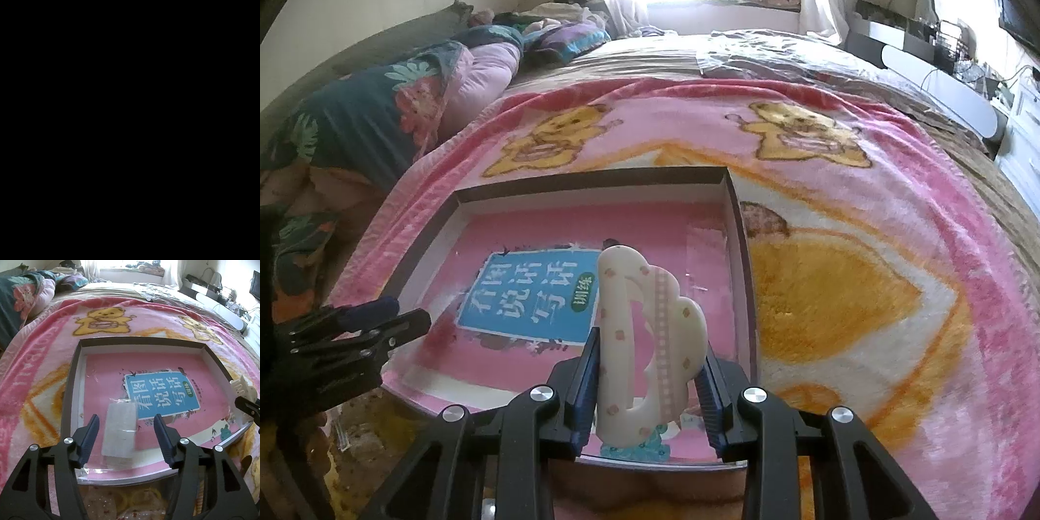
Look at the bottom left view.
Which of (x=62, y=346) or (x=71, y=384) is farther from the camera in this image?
(x=62, y=346)

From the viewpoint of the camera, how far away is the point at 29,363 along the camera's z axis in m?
0.21

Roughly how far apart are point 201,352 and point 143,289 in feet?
3.04

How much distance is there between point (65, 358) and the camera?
0.23 meters

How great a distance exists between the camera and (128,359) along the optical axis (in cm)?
23.3

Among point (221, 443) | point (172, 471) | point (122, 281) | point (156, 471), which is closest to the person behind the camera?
point (172, 471)

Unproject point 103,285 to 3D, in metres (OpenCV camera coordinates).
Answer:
(-0.246, -1.012, 0.854)

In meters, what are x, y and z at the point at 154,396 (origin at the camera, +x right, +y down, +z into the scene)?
(0.037, 0.010, 0.189)

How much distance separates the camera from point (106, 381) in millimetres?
199

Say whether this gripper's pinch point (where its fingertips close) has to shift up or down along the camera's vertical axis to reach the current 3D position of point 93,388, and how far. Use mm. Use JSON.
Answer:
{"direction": "up", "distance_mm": 34}

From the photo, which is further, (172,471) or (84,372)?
(84,372)

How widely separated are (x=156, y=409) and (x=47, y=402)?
0.17 meters

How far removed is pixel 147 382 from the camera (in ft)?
0.67

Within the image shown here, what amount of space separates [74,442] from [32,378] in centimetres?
20.5

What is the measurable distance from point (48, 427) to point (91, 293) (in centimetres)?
88.5

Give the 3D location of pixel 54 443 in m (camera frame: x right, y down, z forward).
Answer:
(-0.102, 0.074, 0.134)

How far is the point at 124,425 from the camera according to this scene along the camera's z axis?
0.15 meters

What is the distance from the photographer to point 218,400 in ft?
0.67

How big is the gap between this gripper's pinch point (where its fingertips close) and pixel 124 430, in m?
0.02

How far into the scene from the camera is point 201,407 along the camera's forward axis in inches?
7.44

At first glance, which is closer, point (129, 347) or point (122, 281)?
point (129, 347)

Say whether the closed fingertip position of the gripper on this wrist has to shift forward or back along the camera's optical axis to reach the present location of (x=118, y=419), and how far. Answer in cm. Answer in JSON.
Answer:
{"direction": "forward", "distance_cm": 2.0}

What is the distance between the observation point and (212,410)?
7.41 inches

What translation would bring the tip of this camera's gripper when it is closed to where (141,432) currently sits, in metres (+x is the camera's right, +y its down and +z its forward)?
(0.021, 0.023, 0.025)

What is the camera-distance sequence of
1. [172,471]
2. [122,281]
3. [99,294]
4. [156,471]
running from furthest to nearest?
[122,281]
[99,294]
[156,471]
[172,471]

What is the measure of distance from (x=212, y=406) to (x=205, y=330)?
396mm

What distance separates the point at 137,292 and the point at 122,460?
3.187 ft
